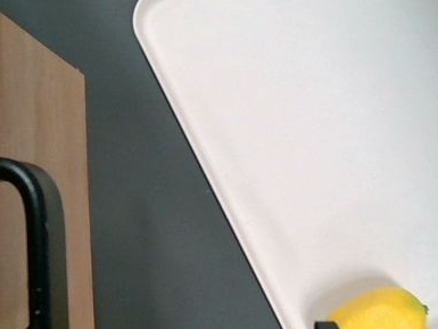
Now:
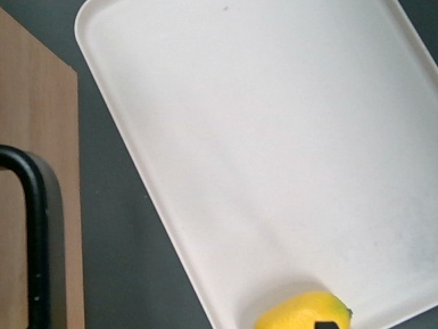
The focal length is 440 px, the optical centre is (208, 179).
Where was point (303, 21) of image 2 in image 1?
[369, 9]
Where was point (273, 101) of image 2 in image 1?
[339, 93]
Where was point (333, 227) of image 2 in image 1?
[404, 221]
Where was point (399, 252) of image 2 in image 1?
out of view
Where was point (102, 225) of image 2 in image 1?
[164, 220]
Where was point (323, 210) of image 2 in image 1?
[393, 203]
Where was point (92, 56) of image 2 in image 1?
[151, 48]
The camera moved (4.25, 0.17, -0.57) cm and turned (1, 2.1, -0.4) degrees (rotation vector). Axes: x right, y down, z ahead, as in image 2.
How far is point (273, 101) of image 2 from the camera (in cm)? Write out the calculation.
Match in image 1: (339, 93)
Lens distortion: small
With the camera's turn undone = (339, 93) rotated by (-1, -2.1, 0.4) degrees = (322, 103)
Disparity in x = 322 - 273 = 49 px
Pixels from centre = 322 - 208 = 114 px
Depth = (focal length * move right - pixels from centre * move ahead) / disparity = (440 * 4.25 - 114 * (-0.57)) / 49 = (1870 - (-64.98)) / 49 = 1934.98 / 49 = 39.5 cm
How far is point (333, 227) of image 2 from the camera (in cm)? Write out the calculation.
Match in image 1: (404, 221)
Lens distortion: small
With the camera's turn undone = (404, 221) rotated by (-1, -2.1, 0.4) degrees = (385, 229)
Disparity in x = 385 - 333 = 52 px
Pixels from centre = 385 - 208 = 177 px
Depth = (focal length * move right - pixels from centre * move ahead) / disparity = (440 * 4.25 - 177 * (-0.57)) / 52 = (1870 - (-100.89)) / 52 = 1970.89 / 52 = 37.9 cm
